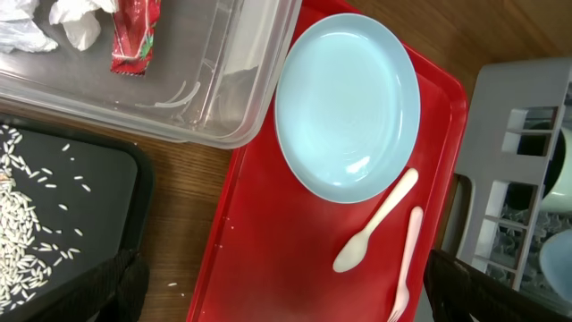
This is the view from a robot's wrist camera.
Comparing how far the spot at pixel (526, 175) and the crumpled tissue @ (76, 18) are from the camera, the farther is the spot at pixel (526, 175).
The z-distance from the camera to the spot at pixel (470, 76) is 16.0 inches.
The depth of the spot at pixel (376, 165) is 13.0 inches.
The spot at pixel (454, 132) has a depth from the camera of 15.2 inches.
